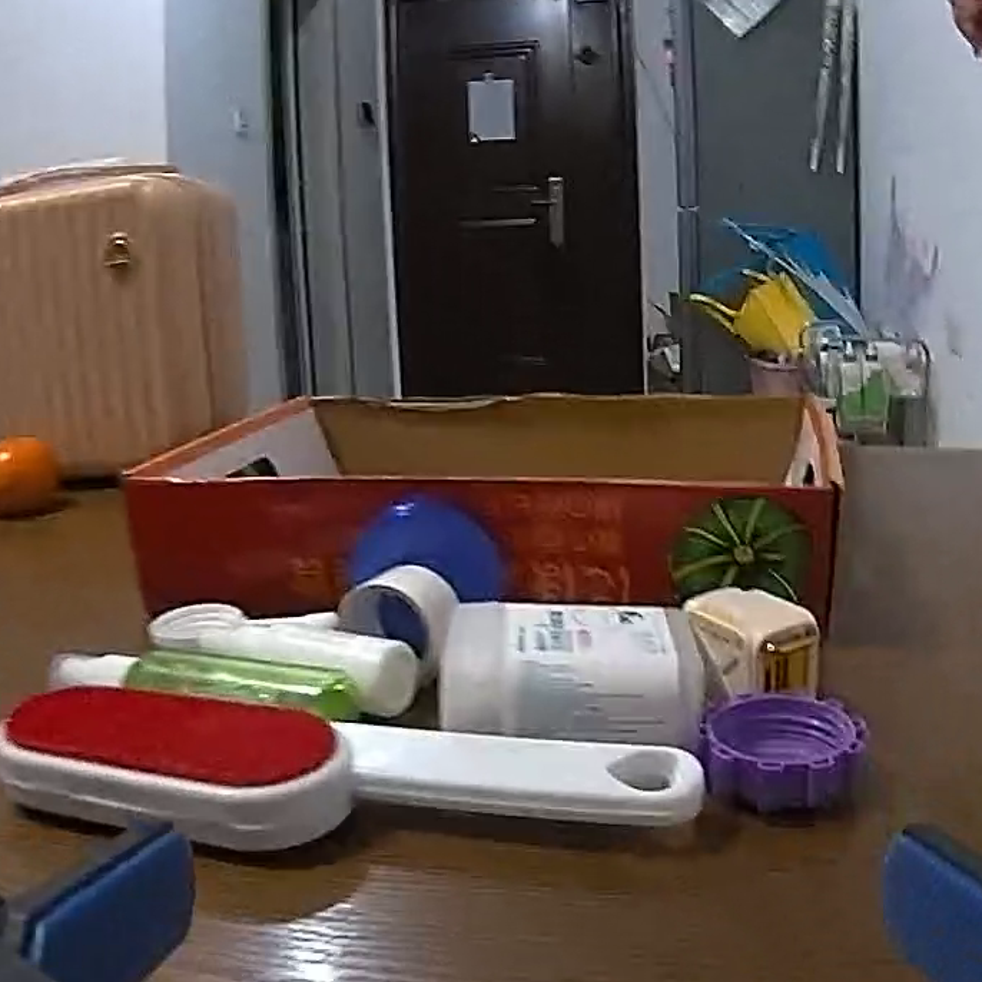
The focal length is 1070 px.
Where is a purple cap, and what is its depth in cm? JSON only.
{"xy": [782, 752], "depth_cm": 31.6}
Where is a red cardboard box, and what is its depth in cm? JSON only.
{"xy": [647, 500], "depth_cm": 42.8}
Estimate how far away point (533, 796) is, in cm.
30.3
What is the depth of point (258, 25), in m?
3.325
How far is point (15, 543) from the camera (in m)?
0.648
